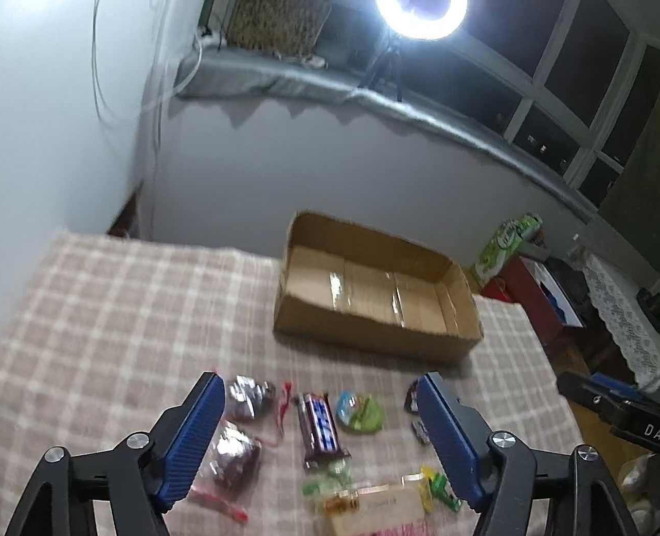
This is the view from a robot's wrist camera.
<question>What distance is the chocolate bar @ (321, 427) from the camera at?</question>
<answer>~25.6 centimetres</answer>
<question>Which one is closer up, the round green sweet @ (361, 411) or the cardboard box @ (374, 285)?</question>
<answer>The round green sweet</answer>
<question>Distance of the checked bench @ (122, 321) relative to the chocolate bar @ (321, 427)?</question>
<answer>~23.4 centimetres</answer>
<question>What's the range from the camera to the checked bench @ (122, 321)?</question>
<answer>~28.3 centimetres</answer>
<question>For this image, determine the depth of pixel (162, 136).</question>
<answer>~65.4 centimetres</answer>
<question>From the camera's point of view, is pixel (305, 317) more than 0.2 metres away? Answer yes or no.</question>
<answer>Yes</answer>
